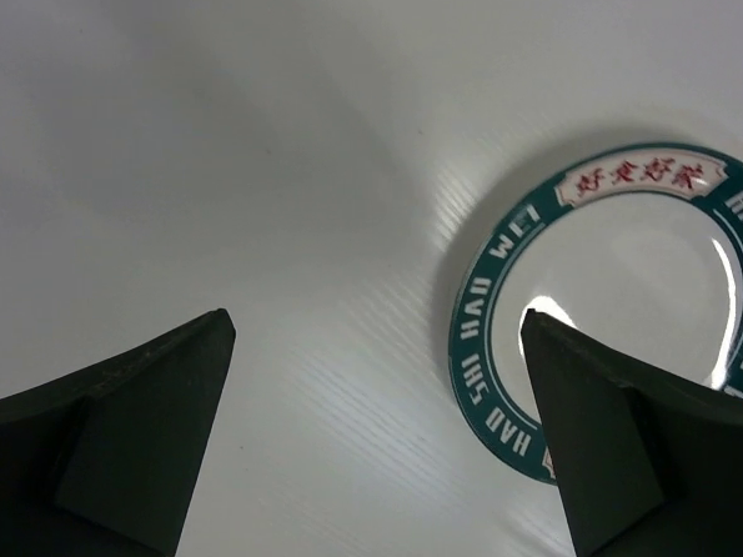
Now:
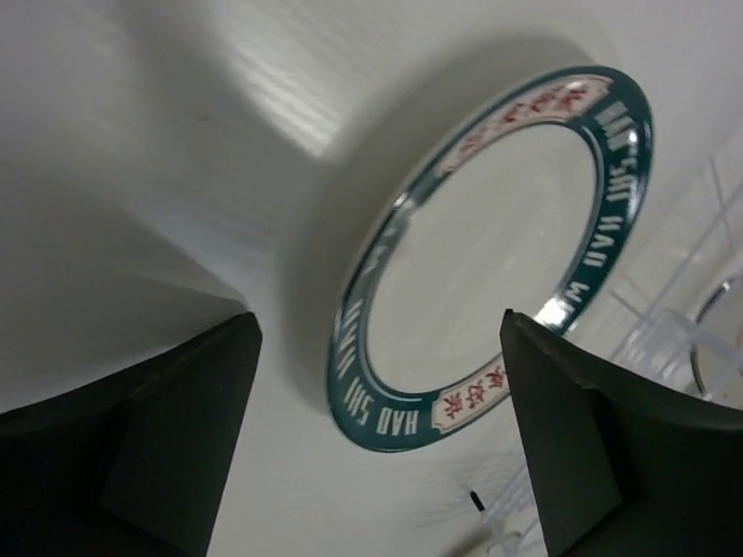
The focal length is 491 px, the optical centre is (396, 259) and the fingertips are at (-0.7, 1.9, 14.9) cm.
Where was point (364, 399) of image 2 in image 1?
[479, 381]
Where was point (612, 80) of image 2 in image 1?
[726, 164]
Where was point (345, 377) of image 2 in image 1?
[464, 344]
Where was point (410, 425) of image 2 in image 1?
[519, 444]
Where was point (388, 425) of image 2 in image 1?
[498, 426]
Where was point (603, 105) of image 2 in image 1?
[730, 191]
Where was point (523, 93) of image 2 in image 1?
[631, 151]
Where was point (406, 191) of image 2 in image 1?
[529, 198]
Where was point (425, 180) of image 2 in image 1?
[547, 198]
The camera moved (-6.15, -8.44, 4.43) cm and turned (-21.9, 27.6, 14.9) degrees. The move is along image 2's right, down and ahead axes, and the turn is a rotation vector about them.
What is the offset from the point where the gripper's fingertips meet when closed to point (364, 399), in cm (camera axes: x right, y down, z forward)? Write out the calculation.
Same point in image 1: (479, 381)
Lens distortion: small
With the camera's turn undone = (479, 381) rotated by (21.9, -27.6, -14.9) degrees = (241, 196)
Shift in y = 196 - 399 = -203 px
Pixels from centre = 196 - 259 = -63 px
Depth = (focal length × move down - pixels from centre × move ahead) / shift = (491 × (-8.44) - (-63) × 4.43) / (-203) = (-4144.04 - (-279.09)) / (-203) = -3864.95 / (-203) = 19.0 cm
Right of the camera = (x - centre x) × depth / focal length = (364 - 396) × 19.0 / 491 = -1.2 cm
Down from the camera = (y - centre y) × depth / focal length = (399 - 259) × 19.0 / 491 = 5.4 cm
Offset = (right, down, depth) - fingertips = (-1.2, 5.4, 19.0) - (-0.7, 1.9, 14.9) = (-0.5, 3.5, 4.1) cm
Is that point where the fingertips would close? no
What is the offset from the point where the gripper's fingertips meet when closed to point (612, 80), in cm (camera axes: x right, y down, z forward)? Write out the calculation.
Same point in image 1: (726, 164)
Lens distortion: small
With the camera's turn undone = (726, 164) rotated by (21.9, -27.6, -14.9) degrees = (421, -78)
Shift in x = 421 - 612 = -191 px
Pixels from centre = 421 - 396 = 25 px
Depth = (focal length × move right - pixels from centre × move ahead) / shift = (491 × (-6.15) - 25 × 4.43) / (-191) = (-3019.65 - 110.75) / (-191) = -3130.4 / (-191) = 16.4 cm
Right of the camera = (x - centre x) × depth / focal length = (612 - 396) × 16.4 / 491 = 7.2 cm
Down from the camera = (y - centre y) × depth / focal length = (80 - 259) × 16.4 / 491 = -6.0 cm
Offset = (right, down, depth) - fingertips = (7.2, -6.0, 16.4) - (-0.7, 1.9, 14.9) = (7.9, -7.9, 1.5) cm
Is that point where the fingertips would close? no
